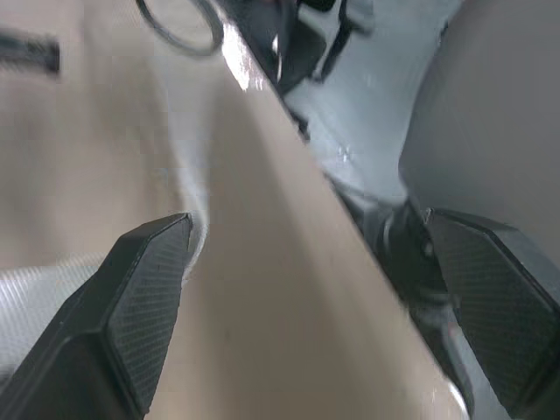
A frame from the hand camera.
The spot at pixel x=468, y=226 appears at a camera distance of 8.3 cm.
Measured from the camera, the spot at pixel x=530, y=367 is 6.3 cm away.
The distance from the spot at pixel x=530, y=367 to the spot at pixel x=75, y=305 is 8.3 cm.
